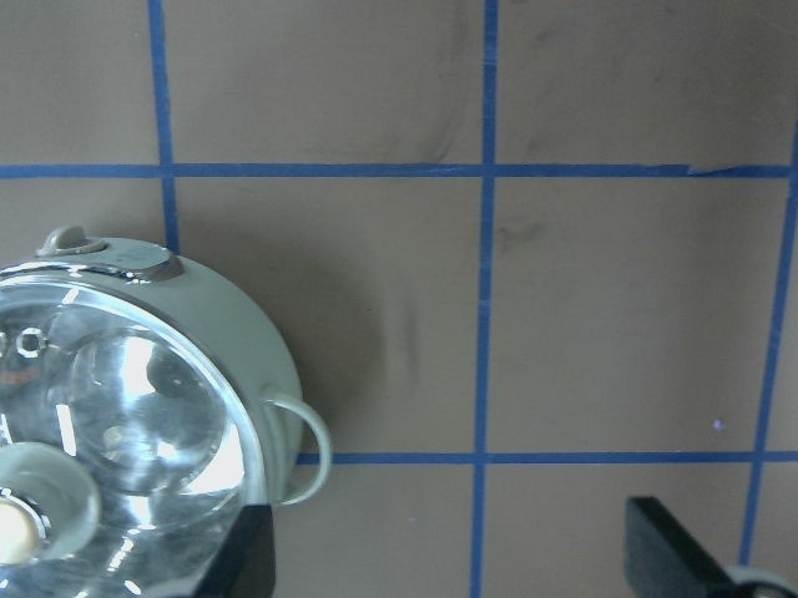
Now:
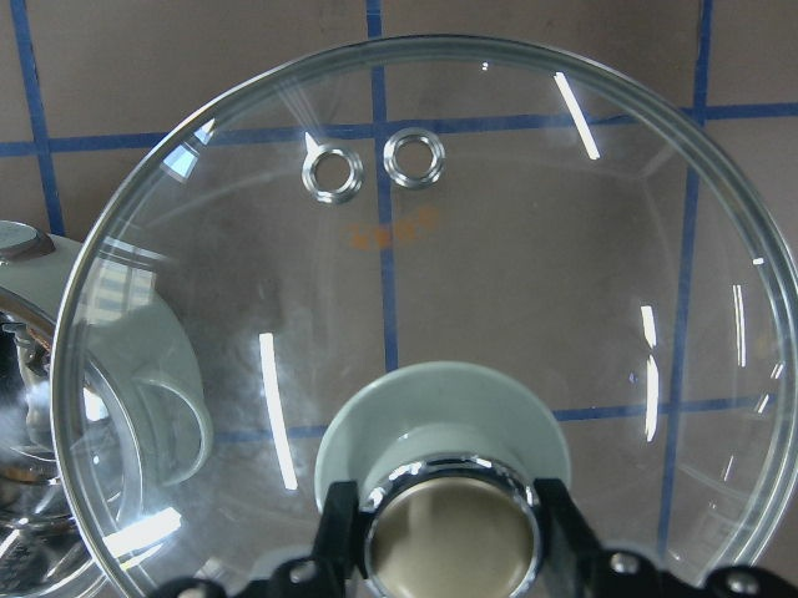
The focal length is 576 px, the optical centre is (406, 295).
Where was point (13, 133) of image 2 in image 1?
[141, 157]
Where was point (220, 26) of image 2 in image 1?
[345, 68]
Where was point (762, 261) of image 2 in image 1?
out of view
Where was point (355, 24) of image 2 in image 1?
[472, 72]
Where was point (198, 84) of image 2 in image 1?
[320, 120]
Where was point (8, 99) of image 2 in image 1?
[139, 124]
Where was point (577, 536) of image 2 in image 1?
on the gripper
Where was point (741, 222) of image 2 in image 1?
out of view
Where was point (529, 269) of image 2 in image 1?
[621, 313]
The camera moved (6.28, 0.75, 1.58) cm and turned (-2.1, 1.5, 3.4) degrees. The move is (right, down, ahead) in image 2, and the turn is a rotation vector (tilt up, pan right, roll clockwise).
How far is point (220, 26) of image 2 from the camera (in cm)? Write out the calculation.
Same point in image 1: (345, 68)
Lens distortion: small
Corrected for the turn = (345, 68) rotated by (2.1, -1.5, -3.4) degrees = (314, 47)
Disparity in x = 314 - 220 = 94 px
Pixels from centre = 314 - 406 = -92 px
Depth = (focal length · move right - pixels from centre · move ahead) / disparity = (576 · 6.28 - (-92) · 1.58) / 94 = (3617.28 - (-145.36)) / 94 = 3762.64 / 94 = 40.0 cm
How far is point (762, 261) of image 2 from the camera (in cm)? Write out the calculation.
Same point in image 1: out of view, so can't triangulate
Estimated depth ≈ 20.5 cm
